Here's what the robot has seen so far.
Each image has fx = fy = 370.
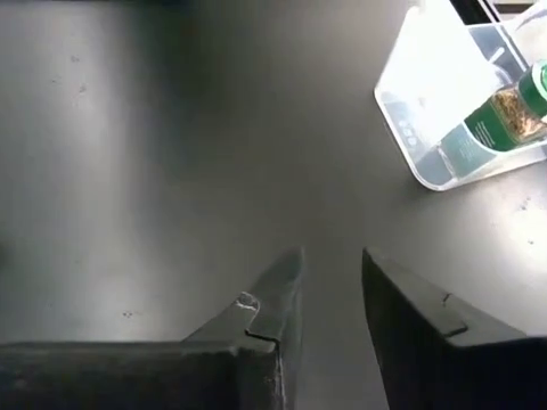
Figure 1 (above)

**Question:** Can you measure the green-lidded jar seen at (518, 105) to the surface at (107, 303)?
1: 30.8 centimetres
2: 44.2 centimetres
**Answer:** 1

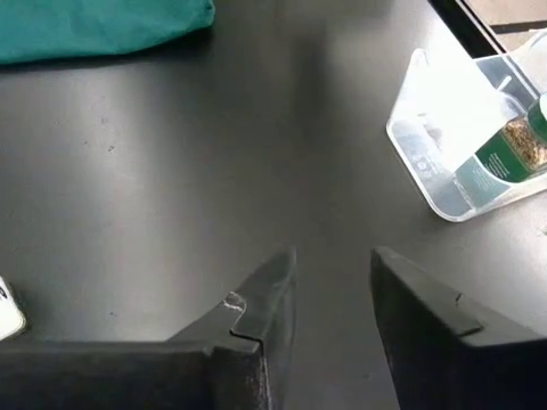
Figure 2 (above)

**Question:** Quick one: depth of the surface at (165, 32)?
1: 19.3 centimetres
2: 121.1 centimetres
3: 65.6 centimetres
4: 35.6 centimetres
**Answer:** 4

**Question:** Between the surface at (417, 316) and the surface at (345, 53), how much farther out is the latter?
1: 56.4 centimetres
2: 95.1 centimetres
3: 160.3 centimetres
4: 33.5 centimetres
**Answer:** 4

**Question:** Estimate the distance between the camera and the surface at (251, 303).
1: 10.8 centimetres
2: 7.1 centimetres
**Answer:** 2

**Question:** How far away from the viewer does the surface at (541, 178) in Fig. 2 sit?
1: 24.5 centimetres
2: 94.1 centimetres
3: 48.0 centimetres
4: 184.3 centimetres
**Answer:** 1

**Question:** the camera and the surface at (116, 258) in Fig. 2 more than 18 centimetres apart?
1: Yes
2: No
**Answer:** 1

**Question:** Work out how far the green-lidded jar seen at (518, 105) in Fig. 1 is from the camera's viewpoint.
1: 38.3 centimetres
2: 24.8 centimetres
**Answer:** 2

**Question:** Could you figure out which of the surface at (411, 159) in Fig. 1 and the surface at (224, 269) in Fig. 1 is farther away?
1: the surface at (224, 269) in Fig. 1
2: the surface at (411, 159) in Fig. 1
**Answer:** 2

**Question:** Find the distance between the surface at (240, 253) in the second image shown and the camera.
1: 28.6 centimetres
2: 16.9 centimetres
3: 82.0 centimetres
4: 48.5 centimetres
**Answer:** 1

